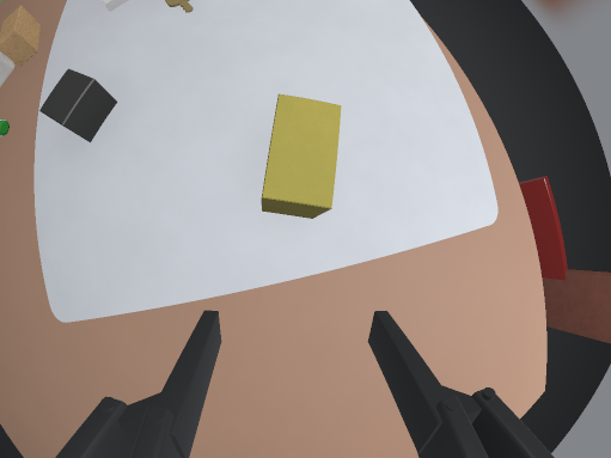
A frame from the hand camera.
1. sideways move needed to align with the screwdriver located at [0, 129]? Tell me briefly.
312 mm to the left, approximately.
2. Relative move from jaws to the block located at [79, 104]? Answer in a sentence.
The fingertips need to go 156 mm to the left, 127 mm up and 69 mm forward.
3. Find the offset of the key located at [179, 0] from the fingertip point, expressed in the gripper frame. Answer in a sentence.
Move the gripper 109 mm to the left, 256 mm up and 149 mm forward.
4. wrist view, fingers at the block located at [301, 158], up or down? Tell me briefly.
Looks like up.
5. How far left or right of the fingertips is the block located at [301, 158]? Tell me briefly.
Looks like 4 mm to the right.
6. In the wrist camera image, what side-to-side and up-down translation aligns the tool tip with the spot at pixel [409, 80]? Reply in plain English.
115 mm to the right and 158 mm up to line up with the spot at pixel [409, 80].
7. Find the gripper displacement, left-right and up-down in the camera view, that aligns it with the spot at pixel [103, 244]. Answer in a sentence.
It needs 146 mm to the left and 15 mm up.
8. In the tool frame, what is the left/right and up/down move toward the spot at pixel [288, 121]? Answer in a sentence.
That's 3 mm to the left and 93 mm up.
